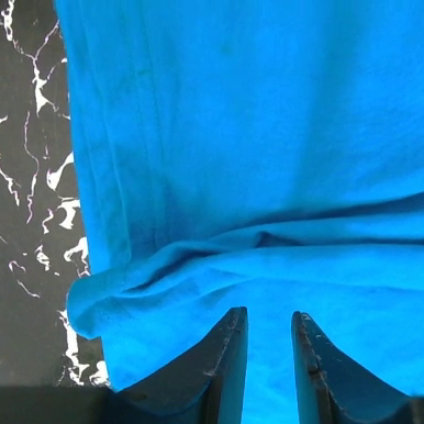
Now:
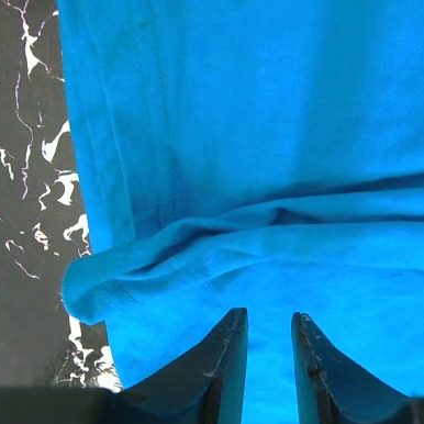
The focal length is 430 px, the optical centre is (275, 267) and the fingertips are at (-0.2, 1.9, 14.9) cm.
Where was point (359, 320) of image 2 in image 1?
[339, 333]
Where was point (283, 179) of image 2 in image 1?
[267, 206]
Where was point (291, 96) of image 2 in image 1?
[274, 134]
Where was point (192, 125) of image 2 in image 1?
[185, 159]
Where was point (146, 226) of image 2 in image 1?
[142, 248]
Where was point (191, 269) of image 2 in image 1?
[183, 287]
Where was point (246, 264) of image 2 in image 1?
[234, 282]
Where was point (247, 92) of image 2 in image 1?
[235, 130]
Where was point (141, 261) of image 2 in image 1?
[138, 280]
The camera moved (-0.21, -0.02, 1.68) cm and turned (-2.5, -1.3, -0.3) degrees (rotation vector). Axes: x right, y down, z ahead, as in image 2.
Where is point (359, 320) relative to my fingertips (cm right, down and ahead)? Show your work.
In image 1: (339, 333)
Lens distortion: small
Without the rotation = (339, 333) rotated by (2.5, 1.3, 0.3) degrees = (348, 314)
Shift in x = 348 - 359 = -11 px
Pixels from centre = 348 - 275 = 73 px
Depth = (focal length · move right - pixels from centre · move ahead) / shift = (430 · (-0.21) - 73 · 1.68) / (-11) = (-90.3 - 122.64) / (-11) = -212.94 / (-11) = 19.4 cm
Right of the camera = (x - centre x) · depth / focal length = (359 - 275) · 19.4 / 430 = 3.8 cm
Down from the camera = (y - centre y) · depth / focal length = (320 - 267) · 19.4 / 430 = 2.4 cm
Offset = (right, down, depth) - fingertips = (3.8, 2.4, 19.4) - (-0.2, 1.9, 14.9) = (4.0, 0.5, 4.5) cm
Would the fingertips close on that exact spot? no
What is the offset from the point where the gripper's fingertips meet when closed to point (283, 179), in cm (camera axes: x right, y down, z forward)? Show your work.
In image 1: (267, 206)
Lens distortion: small
Without the rotation = (267, 206) rotated by (2.5, 1.3, 0.3) degrees = (277, 187)
Shift in y = 187 - 179 = 8 px, too small to triangulate
Estimated depth ≈ 16.0 cm
Right of the camera = (x - centre x) · depth / focal length = (283 - 275) · 16.0 / 430 = 0.3 cm
Down from the camera = (y - centre y) · depth / focal length = (179 - 267) · 16.0 / 430 = -3.3 cm
Offset = (right, down, depth) - fingertips = (0.3, -3.3, 16.0) - (-0.2, 1.9, 14.9) = (0.5, -5.2, 1.1) cm
Would the fingertips close on that exact spot? no
